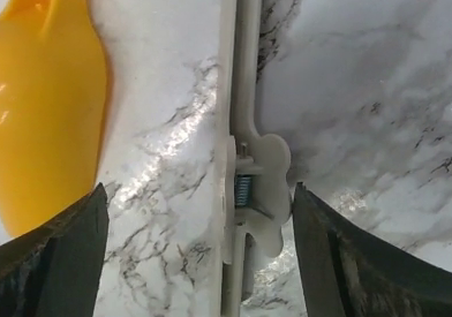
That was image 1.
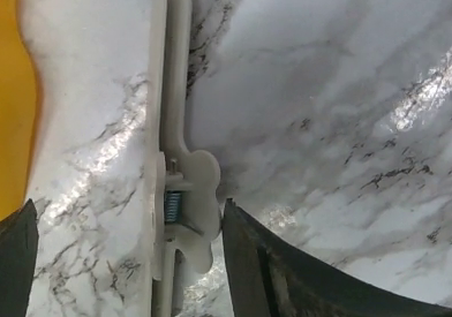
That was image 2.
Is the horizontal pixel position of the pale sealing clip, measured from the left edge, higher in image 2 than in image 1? No
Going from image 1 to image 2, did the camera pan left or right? Right
